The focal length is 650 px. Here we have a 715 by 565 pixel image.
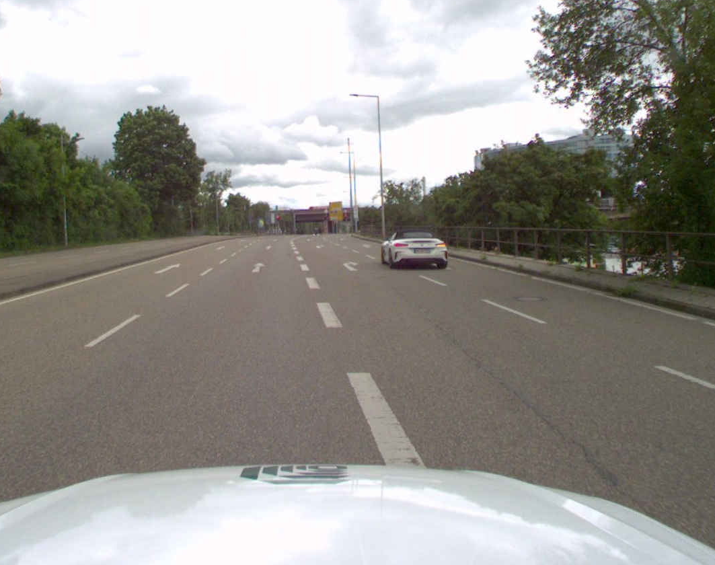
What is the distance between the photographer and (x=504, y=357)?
770 centimetres

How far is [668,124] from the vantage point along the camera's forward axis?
1303 centimetres

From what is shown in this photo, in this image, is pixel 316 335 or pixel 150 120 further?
pixel 150 120

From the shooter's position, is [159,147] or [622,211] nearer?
[622,211]

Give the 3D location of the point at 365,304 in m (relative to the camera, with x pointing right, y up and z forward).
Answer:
(0.10, -0.39, 12.60)

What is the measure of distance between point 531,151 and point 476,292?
19903 millimetres

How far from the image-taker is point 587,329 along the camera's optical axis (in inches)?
377

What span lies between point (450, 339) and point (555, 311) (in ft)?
10.8

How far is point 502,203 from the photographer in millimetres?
29593

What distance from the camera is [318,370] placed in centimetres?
702

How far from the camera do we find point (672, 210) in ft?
58.1

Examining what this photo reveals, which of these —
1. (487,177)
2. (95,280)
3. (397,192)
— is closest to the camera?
(95,280)

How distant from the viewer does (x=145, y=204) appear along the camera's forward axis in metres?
72.8

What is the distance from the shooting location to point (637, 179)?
1472 cm

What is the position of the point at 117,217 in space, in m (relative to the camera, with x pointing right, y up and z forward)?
(-22.42, 5.92, 58.15)

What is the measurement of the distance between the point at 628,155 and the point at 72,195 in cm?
3731

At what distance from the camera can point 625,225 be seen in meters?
17.9

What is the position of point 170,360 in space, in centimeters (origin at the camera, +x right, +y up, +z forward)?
(-215, -87, 736)

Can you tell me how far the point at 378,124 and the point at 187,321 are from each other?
1647 inches

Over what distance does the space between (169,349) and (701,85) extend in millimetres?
10390

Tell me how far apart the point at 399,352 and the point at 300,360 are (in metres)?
1.24

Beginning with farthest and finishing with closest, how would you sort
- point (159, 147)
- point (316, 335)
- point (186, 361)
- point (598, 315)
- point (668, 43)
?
point (159, 147) → point (668, 43) → point (598, 315) → point (316, 335) → point (186, 361)
